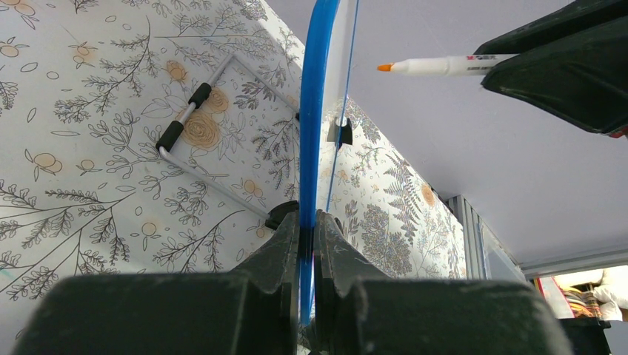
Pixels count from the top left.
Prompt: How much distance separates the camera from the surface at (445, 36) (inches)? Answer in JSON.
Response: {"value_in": 18.2}

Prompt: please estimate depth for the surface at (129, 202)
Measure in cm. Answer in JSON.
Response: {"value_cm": 20.6}

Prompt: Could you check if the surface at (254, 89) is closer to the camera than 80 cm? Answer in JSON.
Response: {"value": true}

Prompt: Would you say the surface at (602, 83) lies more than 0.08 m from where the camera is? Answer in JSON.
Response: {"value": true}

